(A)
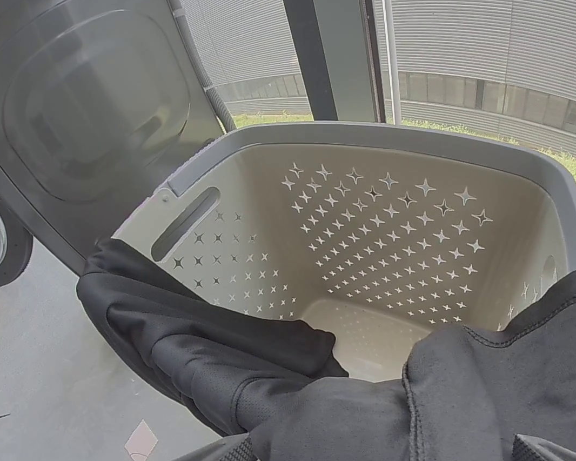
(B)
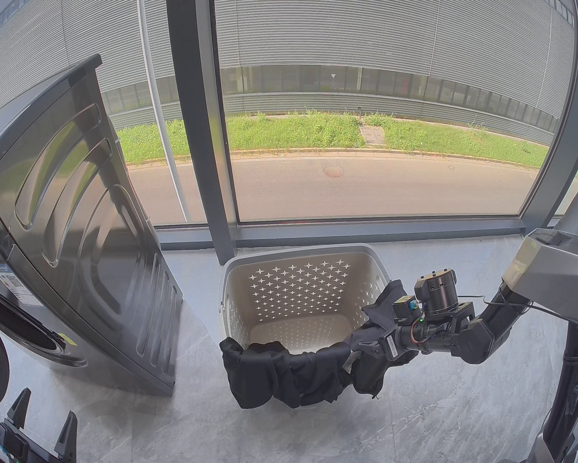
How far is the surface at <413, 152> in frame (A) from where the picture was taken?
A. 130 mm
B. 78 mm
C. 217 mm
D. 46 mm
C
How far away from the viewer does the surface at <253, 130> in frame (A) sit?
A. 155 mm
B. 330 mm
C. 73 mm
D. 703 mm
B
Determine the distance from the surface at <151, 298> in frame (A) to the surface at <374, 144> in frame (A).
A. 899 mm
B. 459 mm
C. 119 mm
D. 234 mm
D
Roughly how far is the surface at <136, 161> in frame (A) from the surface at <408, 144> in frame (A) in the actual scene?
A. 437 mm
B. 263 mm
A
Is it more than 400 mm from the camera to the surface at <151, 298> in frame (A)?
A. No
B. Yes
A
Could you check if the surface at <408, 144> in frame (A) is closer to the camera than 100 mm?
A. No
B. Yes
A
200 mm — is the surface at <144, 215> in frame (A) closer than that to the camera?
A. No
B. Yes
A
